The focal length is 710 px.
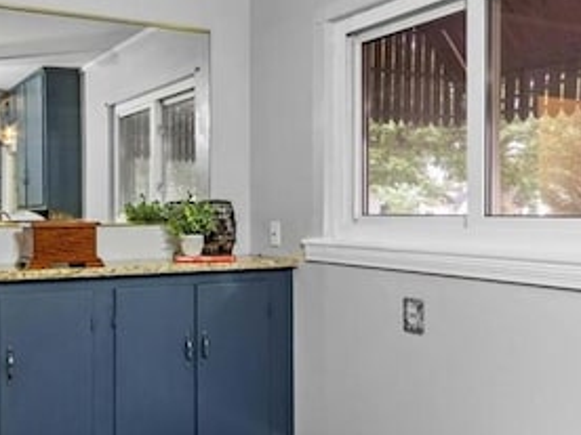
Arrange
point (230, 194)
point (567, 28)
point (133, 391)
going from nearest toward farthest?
point (567, 28)
point (133, 391)
point (230, 194)

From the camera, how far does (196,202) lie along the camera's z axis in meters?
3.28

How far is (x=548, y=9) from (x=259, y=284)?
1496 millimetres

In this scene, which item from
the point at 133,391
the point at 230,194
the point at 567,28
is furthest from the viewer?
the point at 230,194

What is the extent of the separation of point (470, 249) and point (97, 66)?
1710 mm

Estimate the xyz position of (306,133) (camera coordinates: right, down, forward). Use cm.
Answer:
(5, -36, 315)

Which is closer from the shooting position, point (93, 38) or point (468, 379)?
point (468, 379)

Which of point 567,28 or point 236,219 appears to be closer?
point 567,28

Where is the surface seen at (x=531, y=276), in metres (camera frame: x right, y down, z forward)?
(0.69, 0.17, 2.29)

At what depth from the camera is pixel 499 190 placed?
255cm

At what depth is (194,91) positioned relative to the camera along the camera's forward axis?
3356mm

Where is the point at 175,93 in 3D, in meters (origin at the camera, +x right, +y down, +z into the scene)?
(-0.54, -0.58, 3.31)

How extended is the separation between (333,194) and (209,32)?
1.00 metres

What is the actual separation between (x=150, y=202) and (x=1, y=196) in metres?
0.70

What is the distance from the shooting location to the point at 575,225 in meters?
2.28

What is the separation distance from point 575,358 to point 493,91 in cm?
90

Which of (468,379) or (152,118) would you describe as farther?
(152,118)

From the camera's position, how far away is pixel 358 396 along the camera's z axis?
2949mm

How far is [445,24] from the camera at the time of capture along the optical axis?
276 cm

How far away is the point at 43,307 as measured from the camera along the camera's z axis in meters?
2.55

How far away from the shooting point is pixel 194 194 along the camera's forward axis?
3.34 meters

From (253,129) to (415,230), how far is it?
1.03m

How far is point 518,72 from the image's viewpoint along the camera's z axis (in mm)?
2510
